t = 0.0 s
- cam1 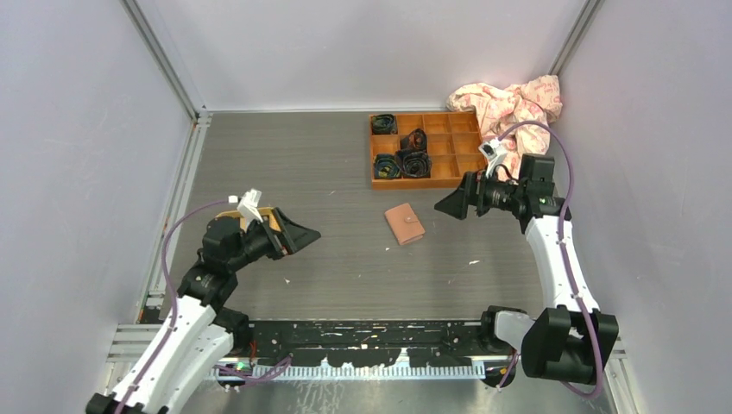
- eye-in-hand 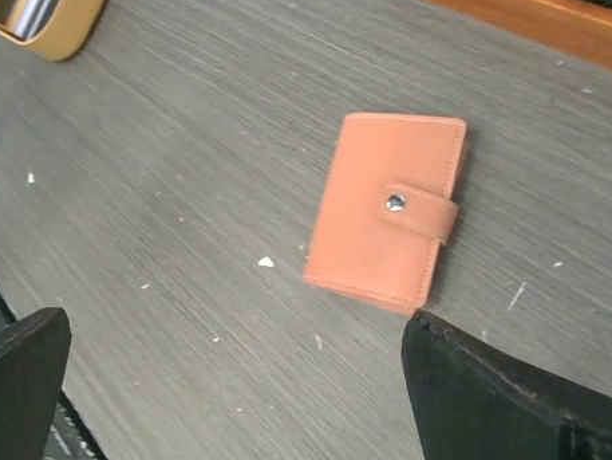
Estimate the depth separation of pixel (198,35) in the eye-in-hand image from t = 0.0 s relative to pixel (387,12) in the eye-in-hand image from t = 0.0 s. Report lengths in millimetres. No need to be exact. about 75mm
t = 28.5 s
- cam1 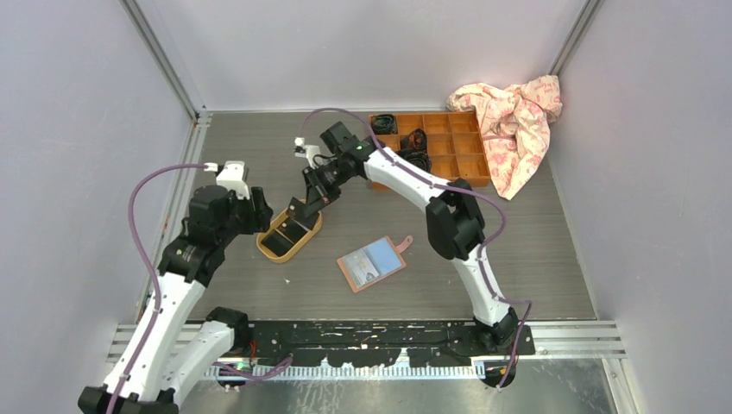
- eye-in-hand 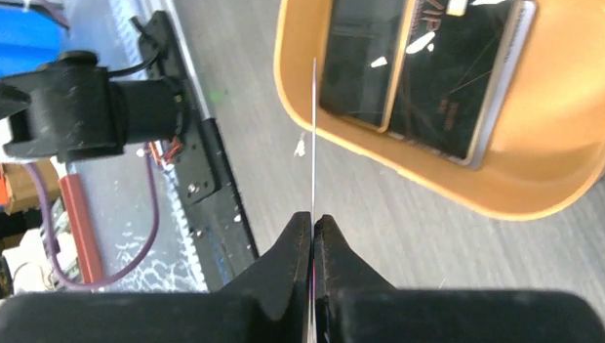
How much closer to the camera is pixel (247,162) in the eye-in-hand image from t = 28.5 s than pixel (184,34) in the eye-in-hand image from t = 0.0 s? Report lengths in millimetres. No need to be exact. 79mm
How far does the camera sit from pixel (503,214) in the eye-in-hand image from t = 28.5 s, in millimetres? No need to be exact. about 177mm
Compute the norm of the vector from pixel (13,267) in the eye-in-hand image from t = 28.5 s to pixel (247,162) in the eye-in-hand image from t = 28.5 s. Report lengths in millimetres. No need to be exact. about 833mm
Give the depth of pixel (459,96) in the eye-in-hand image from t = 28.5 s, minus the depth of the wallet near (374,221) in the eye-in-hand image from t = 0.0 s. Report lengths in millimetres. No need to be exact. -116mm
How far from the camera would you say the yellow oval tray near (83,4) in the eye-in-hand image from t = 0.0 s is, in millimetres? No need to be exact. about 500mm
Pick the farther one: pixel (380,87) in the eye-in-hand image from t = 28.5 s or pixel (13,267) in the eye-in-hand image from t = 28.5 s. pixel (13,267) in the eye-in-hand image from t = 28.5 s
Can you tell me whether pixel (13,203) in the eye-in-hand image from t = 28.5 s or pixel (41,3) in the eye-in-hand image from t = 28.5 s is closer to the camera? pixel (41,3) in the eye-in-hand image from t = 28.5 s
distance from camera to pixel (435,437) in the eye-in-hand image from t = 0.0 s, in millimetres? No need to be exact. about 127mm
